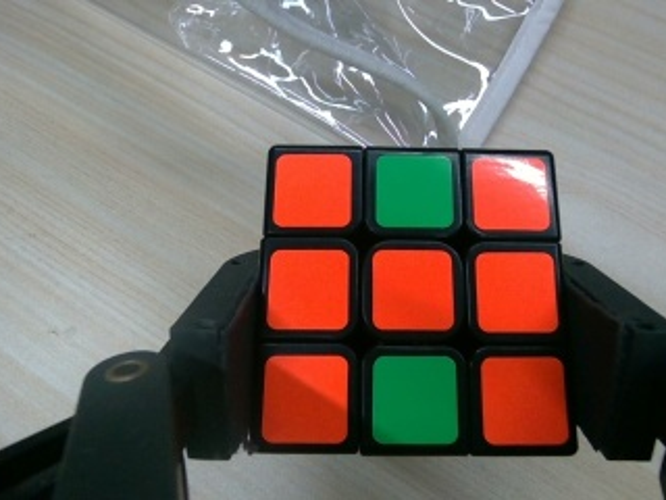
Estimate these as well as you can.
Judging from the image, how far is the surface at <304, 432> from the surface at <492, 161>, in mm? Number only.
54
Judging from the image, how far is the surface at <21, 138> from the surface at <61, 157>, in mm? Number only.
19
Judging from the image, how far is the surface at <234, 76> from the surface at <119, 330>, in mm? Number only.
108
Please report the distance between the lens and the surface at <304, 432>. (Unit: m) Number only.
0.069
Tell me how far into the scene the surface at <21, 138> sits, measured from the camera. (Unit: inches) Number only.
7.4
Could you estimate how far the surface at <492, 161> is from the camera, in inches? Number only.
3.0
